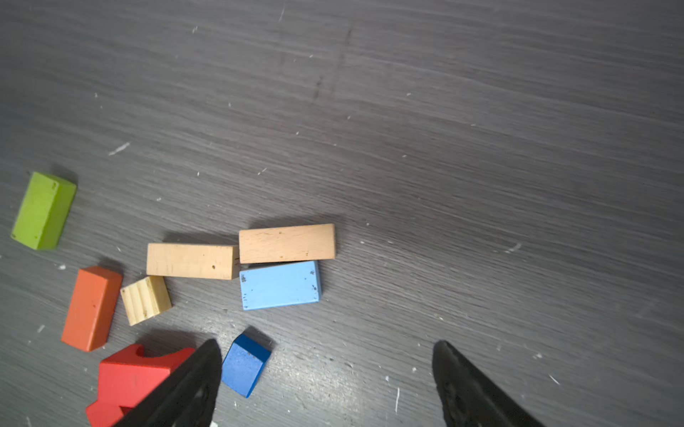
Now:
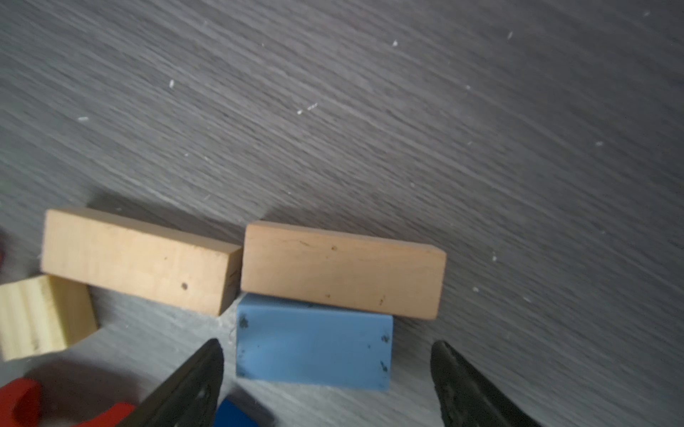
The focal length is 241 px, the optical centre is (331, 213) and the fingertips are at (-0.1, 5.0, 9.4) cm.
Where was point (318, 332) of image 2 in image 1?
[279, 276]
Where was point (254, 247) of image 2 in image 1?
[243, 240]
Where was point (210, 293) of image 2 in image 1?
[226, 267]
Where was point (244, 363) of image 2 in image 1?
[246, 300]
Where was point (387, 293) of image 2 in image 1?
[309, 249]
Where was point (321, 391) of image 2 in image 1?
[293, 318]
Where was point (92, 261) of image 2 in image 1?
[169, 264]
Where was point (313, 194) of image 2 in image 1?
[271, 211]
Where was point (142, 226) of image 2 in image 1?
[191, 243]
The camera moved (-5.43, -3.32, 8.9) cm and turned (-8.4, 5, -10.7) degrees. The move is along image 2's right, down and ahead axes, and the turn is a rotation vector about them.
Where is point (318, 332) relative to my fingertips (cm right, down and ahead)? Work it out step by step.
In image 1: (279, 276)
Lens distortion: small
Without the rotation = (279, 276) rotated by (8.4, -5, 10.7) degrees = (251, 228)
Shift in y = 228 − 332 = -104 px
Pixels from centre = 228 − 213 = 15 px
Depth = (focal length × move down − pixels from centre × move ahead) ÷ shift = (241 × (-3.32) − 15 × 8.9) ÷ (-104) = (-800.12 − 133.5) ÷ (-104) = -933.62 ÷ (-104) = 9.0 cm
Right of the camera ≈ -0.5 cm
Down from the camera ≈ 4.1 cm
From the fingertips = (right, down, depth) − fingertips = (-0.5, 4.1, 9.0) − (-0.1, 5.0, 9.4) = (-0.4, -0.9, -0.4) cm
Between the fingers? maybe
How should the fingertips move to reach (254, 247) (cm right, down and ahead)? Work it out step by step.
In image 1: (243, 240)
Lens distortion: small
Without the rotation = (243, 240) rotated by (8.4, -5, 10.7) degrees = (218, 186)
Shift in y = 186 − 247 = -61 px
Pixels from centre = 186 − 213 = -27 px
Depth = (focal length × move down − pixels from centre × move ahead) ÷ shift = (241 × (-3.32) − (-27) × 8.9) ÷ (-61) = (-800.12 − (-240.3)) ÷ (-61) = -559.82 ÷ (-61) = 9.2 cm
Right of the camera = (x − centre x) × depth ÷ focal length = (254 − 331) × 9.2 ÷ 241 = -2.9 cm
Down from the camera = (y − centre y) × depth ÷ focal length = (247 − 213) × 9.2 ÷ 241 = 1.3 cm
From the fingertips = (right, down, depth) − fingertips = (-2.9, 1.3, 9.2) − (-0.1, 5.0, 9.4) = (-2.8, -3.7, -0.2) cm
Between the fingers? no
